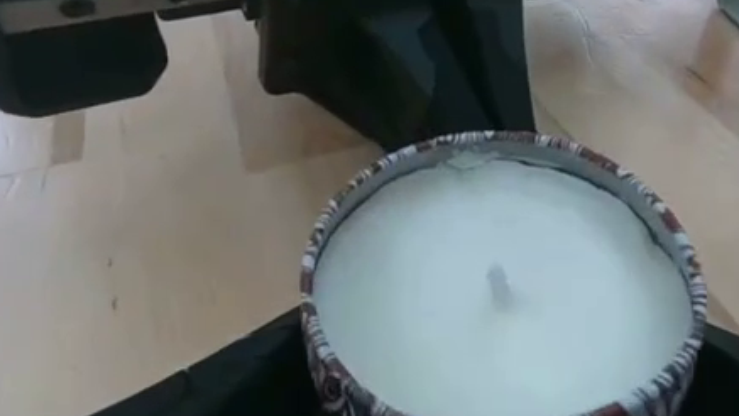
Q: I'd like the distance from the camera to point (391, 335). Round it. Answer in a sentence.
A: The photo places point (391, 335) at a depth of 9 cm.
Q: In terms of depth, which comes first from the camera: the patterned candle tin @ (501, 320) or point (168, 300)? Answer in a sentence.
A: Between the patterned candle tin @ (501, 320) and point (168, 300), the one that comes first in depth is the patterned candle tin @ (501, 320).
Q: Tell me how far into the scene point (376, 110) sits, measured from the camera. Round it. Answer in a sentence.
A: Point (376, 110) has a depth from the camera of 12 cm.
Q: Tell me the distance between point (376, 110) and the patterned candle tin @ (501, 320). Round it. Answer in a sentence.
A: The Euclidean distance from point (376, 110) to the patterned candle tin @ (501, 320) measures 5 cm.
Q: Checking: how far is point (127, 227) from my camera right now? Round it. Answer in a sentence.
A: The distance from the camera to point (127, 227) is 14 cm.
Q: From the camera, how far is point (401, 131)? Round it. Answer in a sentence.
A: Point (401, 131) appears at a camera distance of 11 cm.
